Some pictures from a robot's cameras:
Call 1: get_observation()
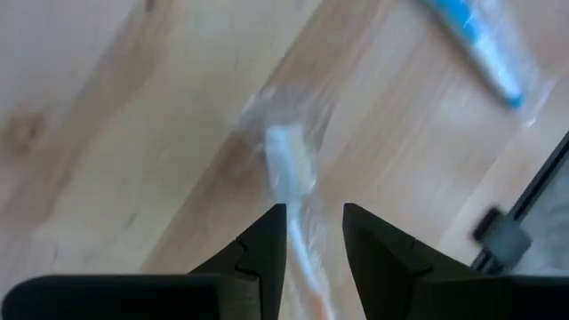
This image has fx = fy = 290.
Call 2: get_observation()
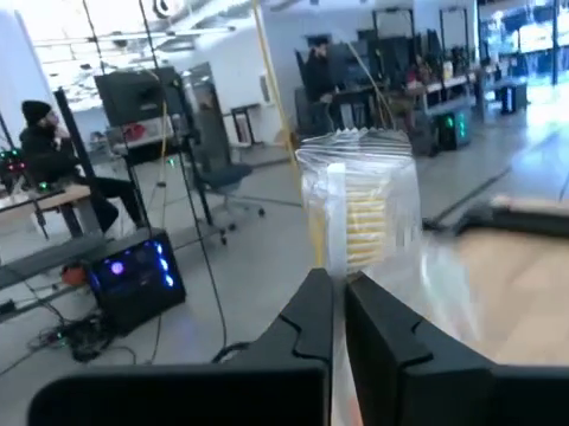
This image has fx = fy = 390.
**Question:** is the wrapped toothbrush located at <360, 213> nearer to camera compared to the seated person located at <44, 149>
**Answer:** yes

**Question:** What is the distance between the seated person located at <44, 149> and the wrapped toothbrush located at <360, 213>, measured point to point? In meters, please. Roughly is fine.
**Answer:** 2.93 metres

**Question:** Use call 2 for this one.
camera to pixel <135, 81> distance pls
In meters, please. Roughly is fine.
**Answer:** 2.87 metres

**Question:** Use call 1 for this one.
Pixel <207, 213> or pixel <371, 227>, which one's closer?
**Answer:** pixel <371, 227>

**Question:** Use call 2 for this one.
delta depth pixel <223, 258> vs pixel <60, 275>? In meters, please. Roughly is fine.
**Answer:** 0.53 metres

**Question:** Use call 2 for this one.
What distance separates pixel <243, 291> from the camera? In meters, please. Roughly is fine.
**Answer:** 2.47 metres

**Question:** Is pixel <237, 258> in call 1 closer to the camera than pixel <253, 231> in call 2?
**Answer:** yes

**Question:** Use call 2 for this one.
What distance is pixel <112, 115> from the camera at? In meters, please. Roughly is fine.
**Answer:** 2.83 metres

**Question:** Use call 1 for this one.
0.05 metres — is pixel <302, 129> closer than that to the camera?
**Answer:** no

